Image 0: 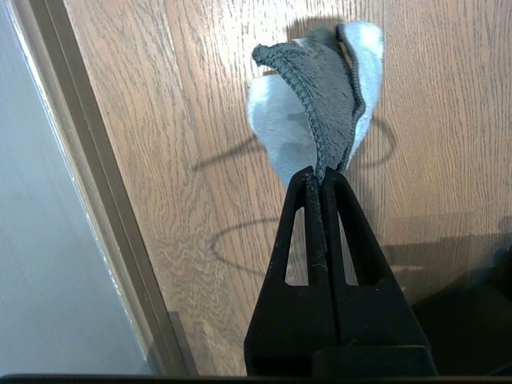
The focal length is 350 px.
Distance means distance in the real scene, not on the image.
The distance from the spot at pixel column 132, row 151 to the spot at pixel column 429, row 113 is 39.8 cm.
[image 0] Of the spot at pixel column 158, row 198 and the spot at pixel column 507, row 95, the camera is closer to the spot at pixel column 507, row 95.
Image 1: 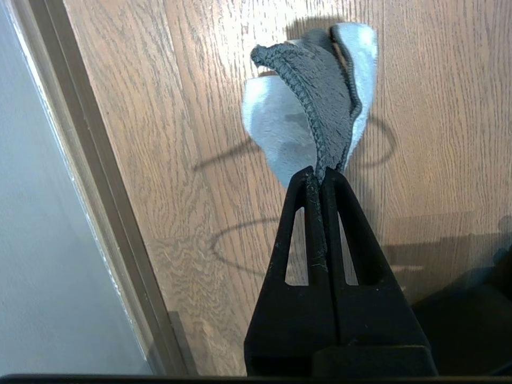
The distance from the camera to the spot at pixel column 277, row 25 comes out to 41.4 cm.
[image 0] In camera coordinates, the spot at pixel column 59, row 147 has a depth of 41.9 cm.
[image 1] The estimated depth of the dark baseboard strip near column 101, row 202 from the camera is 46.2 cm.
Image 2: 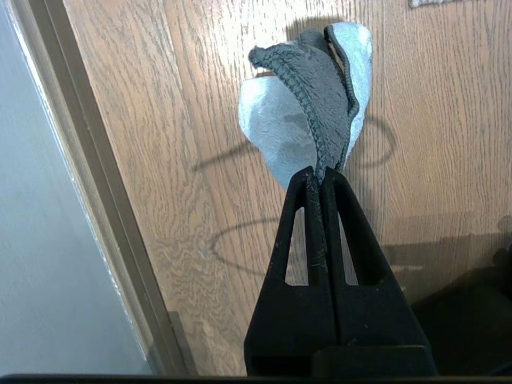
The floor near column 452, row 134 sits 44.0 cm from the camera.
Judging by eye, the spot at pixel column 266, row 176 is 49.4 cm from the camera.
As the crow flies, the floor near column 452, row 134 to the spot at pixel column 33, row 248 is 50.8 cm.
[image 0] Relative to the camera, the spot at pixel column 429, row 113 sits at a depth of 43.4 cm.
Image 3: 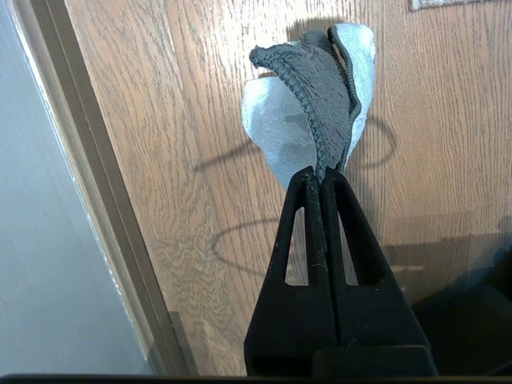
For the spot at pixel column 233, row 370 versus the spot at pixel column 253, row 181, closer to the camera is the spot at pixel column 253, row 181.
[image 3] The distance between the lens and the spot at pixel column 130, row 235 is 51.8 cm.
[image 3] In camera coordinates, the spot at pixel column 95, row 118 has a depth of 46.5 cm.
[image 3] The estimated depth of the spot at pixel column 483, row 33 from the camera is 39.1 cm.
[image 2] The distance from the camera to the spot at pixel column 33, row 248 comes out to 37.4 cm.
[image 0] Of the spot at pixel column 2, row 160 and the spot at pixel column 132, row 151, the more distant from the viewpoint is the spot at pixel column 132, row 151.
